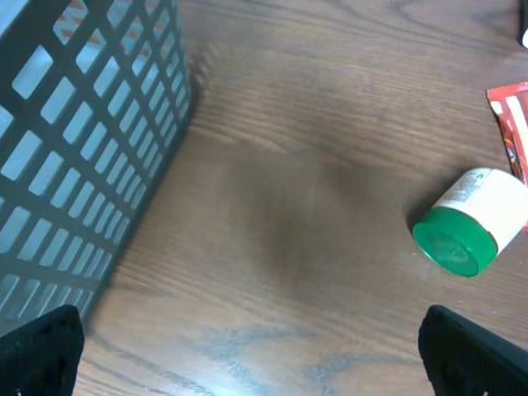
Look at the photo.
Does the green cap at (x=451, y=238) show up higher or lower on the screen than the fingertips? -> higher
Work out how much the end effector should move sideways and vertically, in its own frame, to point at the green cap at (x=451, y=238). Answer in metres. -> right 0.173, down 0.091
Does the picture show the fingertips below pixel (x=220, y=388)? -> no
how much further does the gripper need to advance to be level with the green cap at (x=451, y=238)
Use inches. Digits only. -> 7.3
